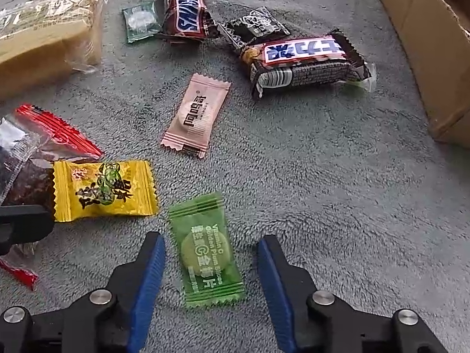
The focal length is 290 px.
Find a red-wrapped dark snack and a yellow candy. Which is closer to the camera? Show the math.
Red-wrapped dark snack: pixel (181, 5), depth ≈ 16.4 cm
Yellow candy: pixel (88, 190), depth ≈ 11.6 cm
Comparison: 11.6 < 16.4
Closer: yellow candy
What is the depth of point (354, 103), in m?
0.16
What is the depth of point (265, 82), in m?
0.14
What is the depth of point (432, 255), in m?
0.12
